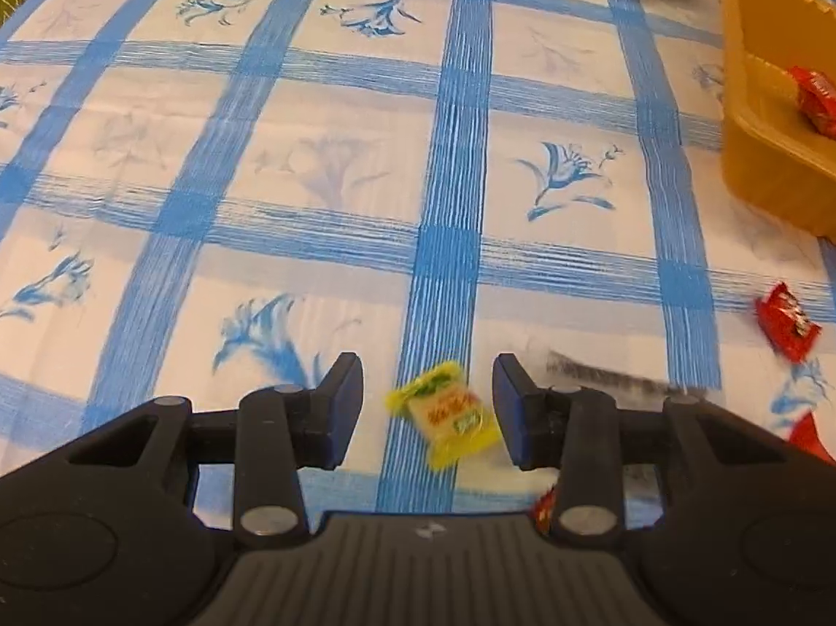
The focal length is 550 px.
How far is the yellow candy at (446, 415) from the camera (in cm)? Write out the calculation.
True size ≈ 2.4 cm
Endpoints: (419, 434), (476, 395)
Size in the image = √((476 - 419)² + (434 - 395)²) = 69 px
Distance from the camera = focal length · true size / size in the image = 550 · 2.4 / 69 = 19.1 cm
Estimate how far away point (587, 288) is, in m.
0.23
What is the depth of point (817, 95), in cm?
28.2
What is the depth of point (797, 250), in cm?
25.8
